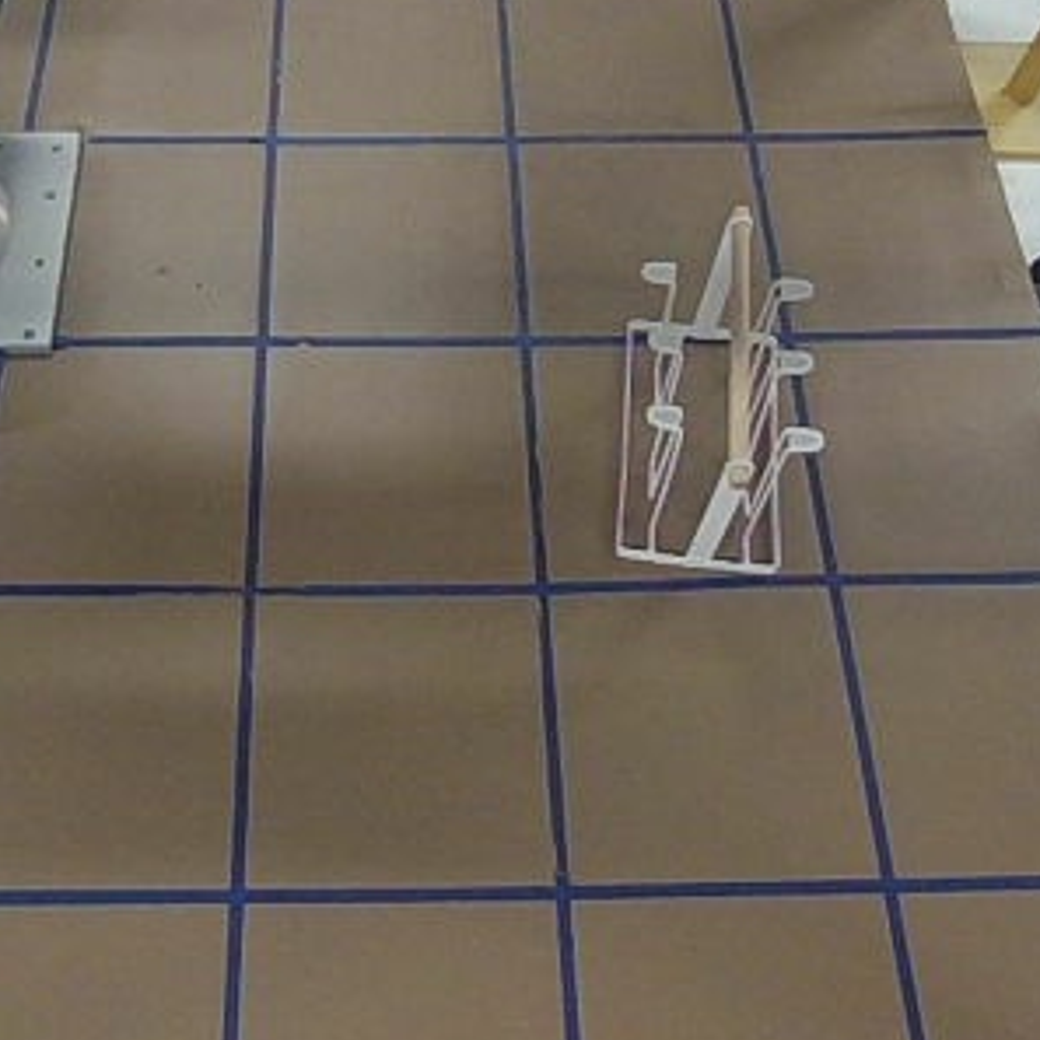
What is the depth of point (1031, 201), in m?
1.351
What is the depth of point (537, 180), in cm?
127.1
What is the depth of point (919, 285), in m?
1.203
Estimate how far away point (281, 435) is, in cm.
113.3
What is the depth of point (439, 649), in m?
1.037
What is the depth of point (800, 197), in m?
1.258
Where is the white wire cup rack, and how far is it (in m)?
(702, 411), 1.138 m
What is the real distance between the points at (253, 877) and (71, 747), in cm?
17.5
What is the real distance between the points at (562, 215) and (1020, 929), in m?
0.706
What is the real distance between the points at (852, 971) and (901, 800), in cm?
13.2
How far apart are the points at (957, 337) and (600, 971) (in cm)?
64.7
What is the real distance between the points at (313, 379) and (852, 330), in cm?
49.5
